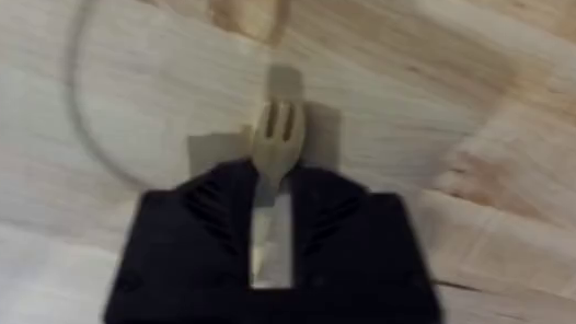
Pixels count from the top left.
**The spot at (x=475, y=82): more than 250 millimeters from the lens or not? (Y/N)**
N

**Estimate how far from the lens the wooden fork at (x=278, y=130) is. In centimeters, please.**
19.8 centimeters

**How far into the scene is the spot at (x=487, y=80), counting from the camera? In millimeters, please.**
196 millimeters

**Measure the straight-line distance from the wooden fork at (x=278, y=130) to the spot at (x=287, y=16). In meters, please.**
0.055 meters

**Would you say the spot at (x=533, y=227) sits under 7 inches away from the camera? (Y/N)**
N

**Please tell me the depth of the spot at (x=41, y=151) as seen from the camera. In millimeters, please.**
191 millimeters

